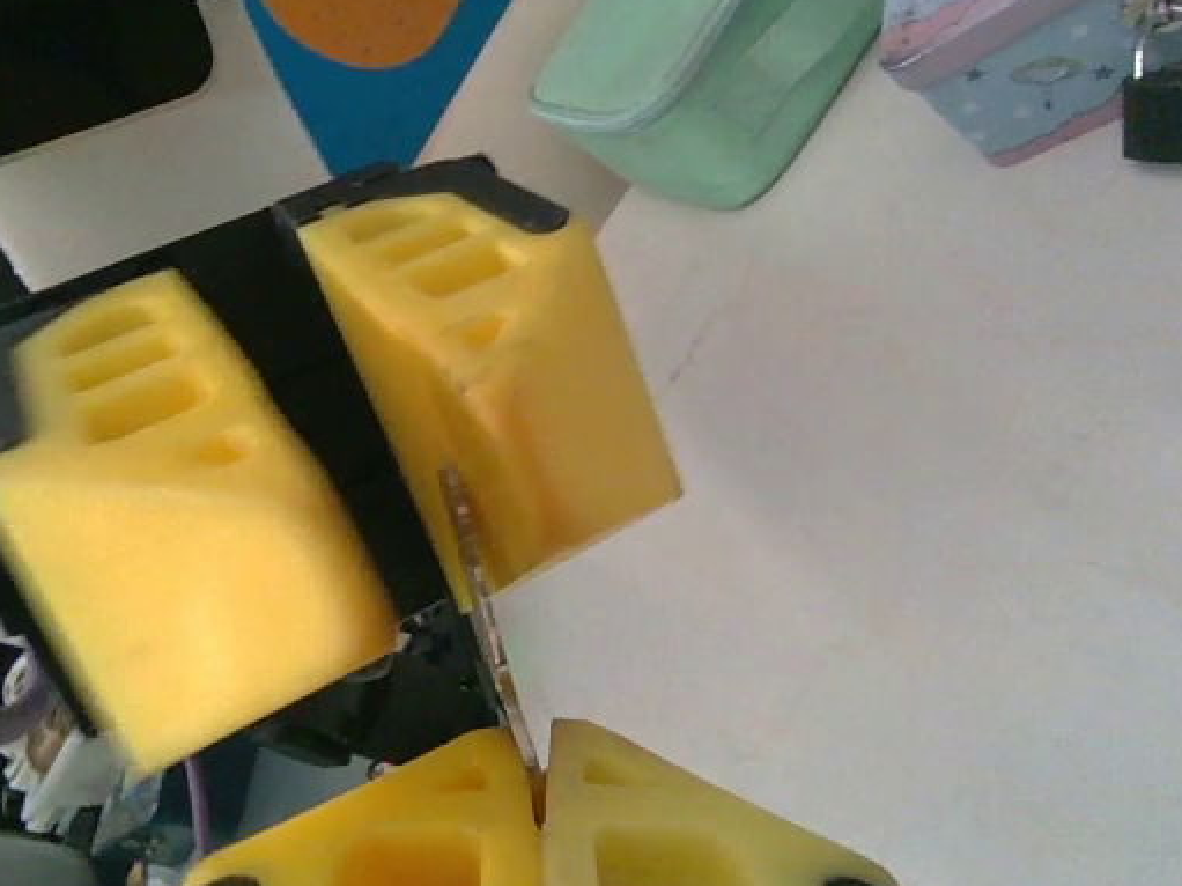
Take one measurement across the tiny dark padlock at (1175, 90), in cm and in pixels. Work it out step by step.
Real size ≈ 5.0 cm
Endpoints: (1175, 5), (1175, 163)
Apparent size = 163 − 5 = 158 px
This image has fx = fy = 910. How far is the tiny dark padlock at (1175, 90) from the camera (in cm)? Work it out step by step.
Depth = focal length × real size / apparent size = 910 × 5.0 / 158 = 28.8 cm
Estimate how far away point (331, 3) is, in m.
0.63
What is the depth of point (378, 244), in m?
0.10
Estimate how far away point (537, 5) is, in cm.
66.9
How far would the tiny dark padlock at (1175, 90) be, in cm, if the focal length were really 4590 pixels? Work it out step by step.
Depth = focal length × real size / apparent size = 4590 × 5.0 / 158 = 145.3 cm
